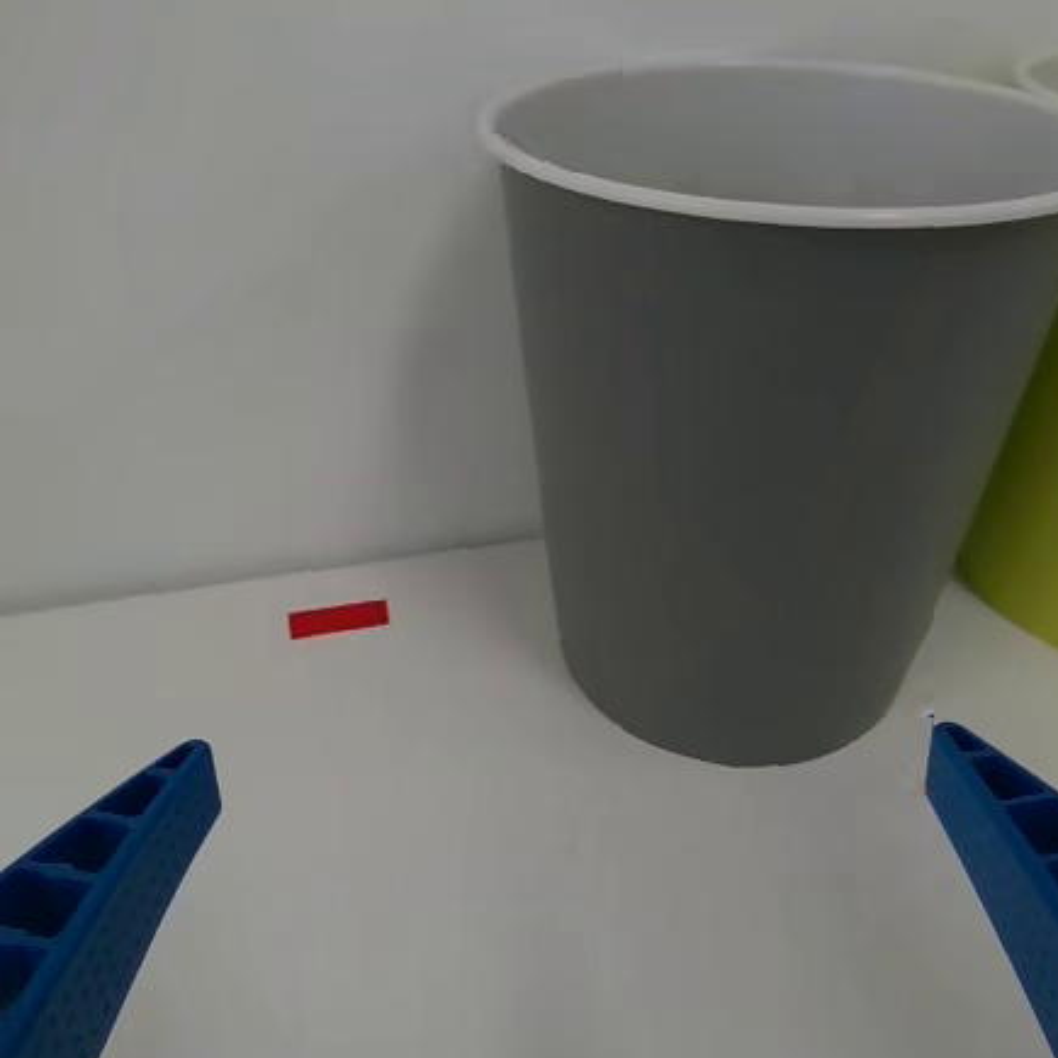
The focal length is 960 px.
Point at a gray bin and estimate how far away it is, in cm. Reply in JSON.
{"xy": [774, 460], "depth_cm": 28.7}
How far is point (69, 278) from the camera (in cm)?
37.9
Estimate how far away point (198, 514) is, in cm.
45.3
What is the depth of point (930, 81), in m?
0.373
